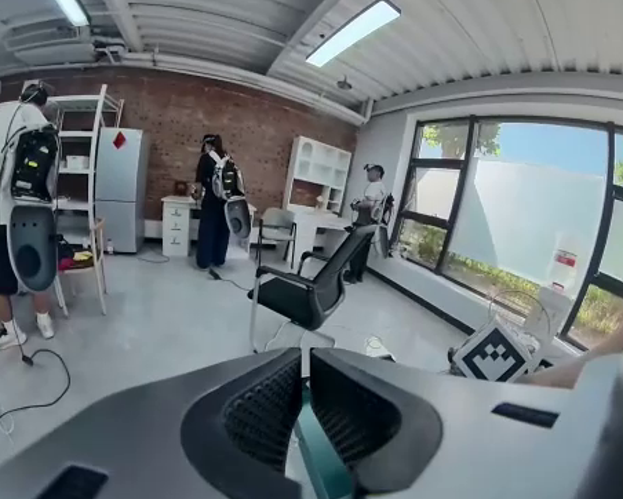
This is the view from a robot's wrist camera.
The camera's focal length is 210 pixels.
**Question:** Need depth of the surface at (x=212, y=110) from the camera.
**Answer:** 2467 millimetres

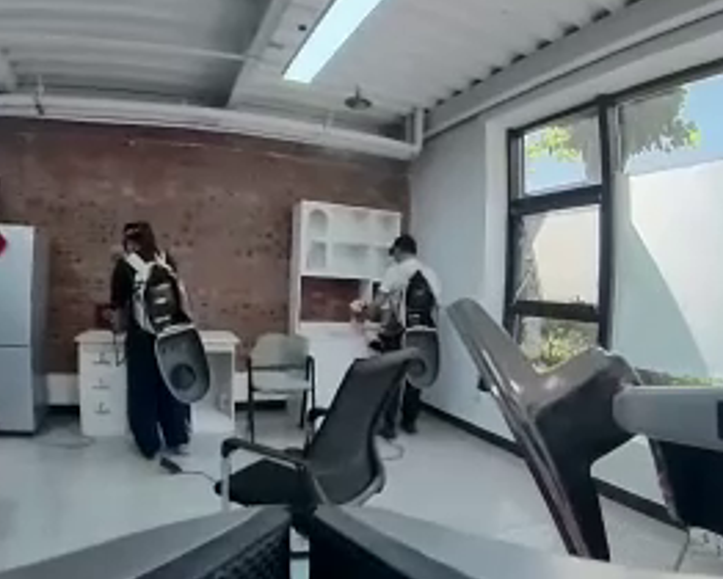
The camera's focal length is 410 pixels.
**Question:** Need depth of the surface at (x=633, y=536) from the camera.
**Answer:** 1779 millimetres

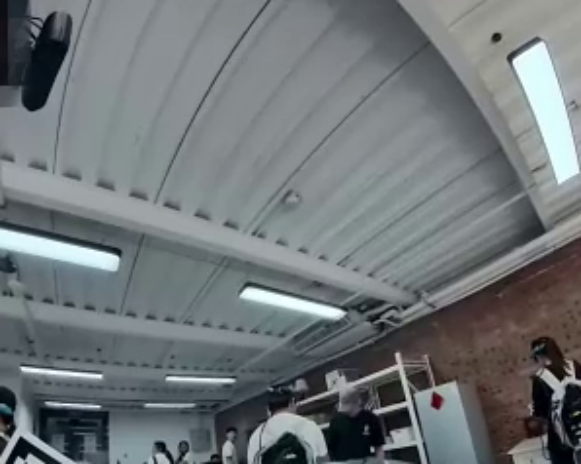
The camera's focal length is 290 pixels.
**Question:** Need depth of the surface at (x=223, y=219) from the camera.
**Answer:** 2366 millimetres

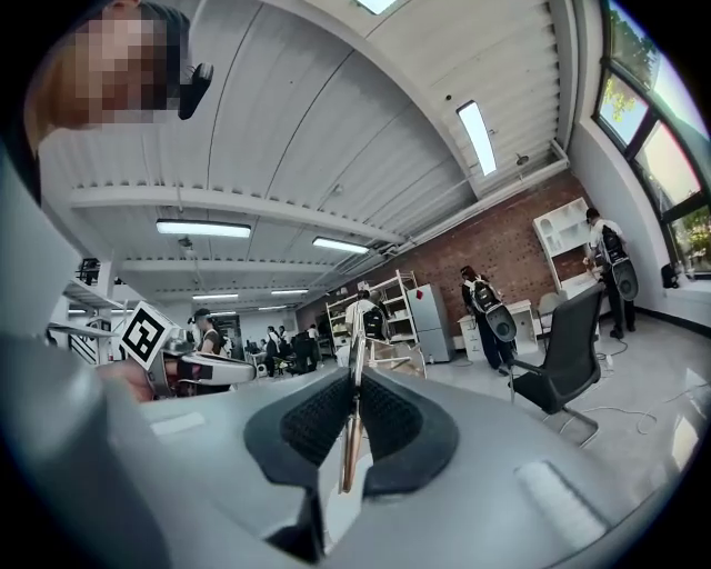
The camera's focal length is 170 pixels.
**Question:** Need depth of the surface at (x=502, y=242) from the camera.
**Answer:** 2402 millimetres

